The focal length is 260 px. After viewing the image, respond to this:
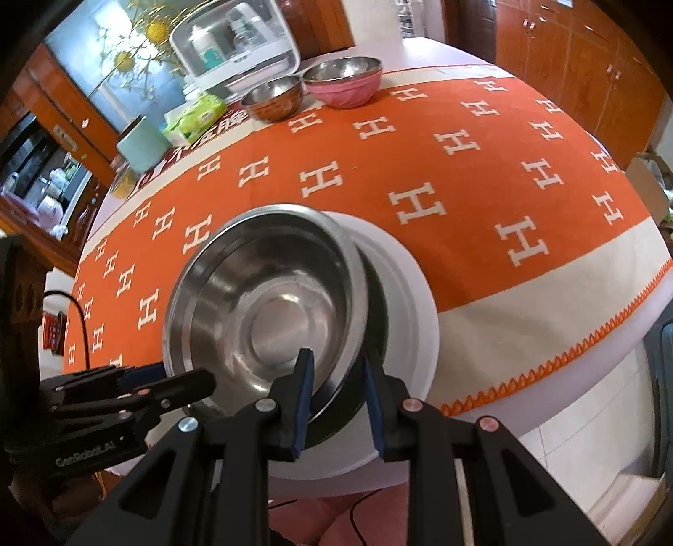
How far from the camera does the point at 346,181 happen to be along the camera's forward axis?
10.21 inches

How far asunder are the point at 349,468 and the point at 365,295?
12.1cm

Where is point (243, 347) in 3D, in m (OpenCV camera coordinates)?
(-0.072, 0.044, 0.183)

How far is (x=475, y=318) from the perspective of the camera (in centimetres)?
17.6

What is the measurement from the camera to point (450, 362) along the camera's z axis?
0.558 feet

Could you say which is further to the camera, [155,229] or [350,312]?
[155,229]

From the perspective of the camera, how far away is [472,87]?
0.292 meters

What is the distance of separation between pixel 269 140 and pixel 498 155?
31.9 centimetres

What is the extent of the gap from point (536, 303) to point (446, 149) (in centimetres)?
19.6

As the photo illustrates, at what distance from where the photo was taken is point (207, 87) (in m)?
0.411

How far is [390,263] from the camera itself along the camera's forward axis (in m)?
0.194

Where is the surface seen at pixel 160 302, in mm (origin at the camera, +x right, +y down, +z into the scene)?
(-221, 17, 266)

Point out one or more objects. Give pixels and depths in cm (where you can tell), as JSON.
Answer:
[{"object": "mint cup", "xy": [140, 145], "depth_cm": 39.0}, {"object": "white plate", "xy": [414, 294], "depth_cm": 17.8}, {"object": "white appliance", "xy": [239, 45]}]

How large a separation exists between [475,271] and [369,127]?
23.4 centimetres

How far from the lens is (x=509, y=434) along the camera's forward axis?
0.056 metres

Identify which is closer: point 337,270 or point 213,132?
point 337,270

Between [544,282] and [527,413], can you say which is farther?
[544,282]

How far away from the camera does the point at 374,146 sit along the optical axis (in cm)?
27.3
